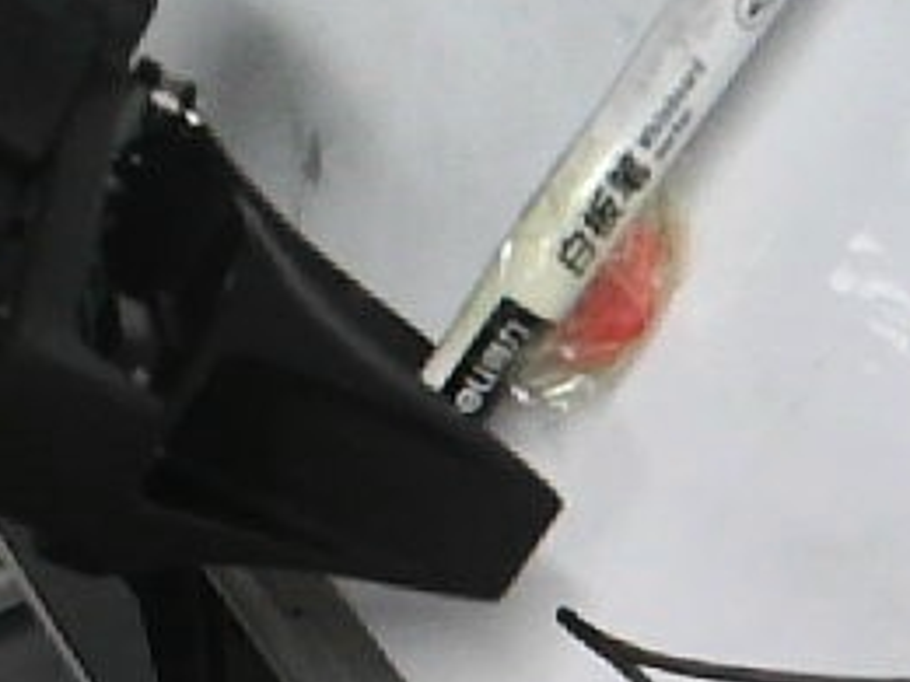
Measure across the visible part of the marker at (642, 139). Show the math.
True size ≈ 1.4 cm
Edge pixels: (600, 111), (672, 160)
Size in pixels = sqrt((672 - 600)^2 + (160 - 111)^2) = 87 px
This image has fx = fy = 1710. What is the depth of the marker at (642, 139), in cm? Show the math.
Depth = focal length * true size / size in pixels = 1710 * 1.4 / 87 = 27.5 cm
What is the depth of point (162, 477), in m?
0.237
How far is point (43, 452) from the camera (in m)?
0.215
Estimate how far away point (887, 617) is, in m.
0.261
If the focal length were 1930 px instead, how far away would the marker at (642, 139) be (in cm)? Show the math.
Depth = focal length * true size / size in pixels = 1930 * 1.4 / 87 = 31.1 cm
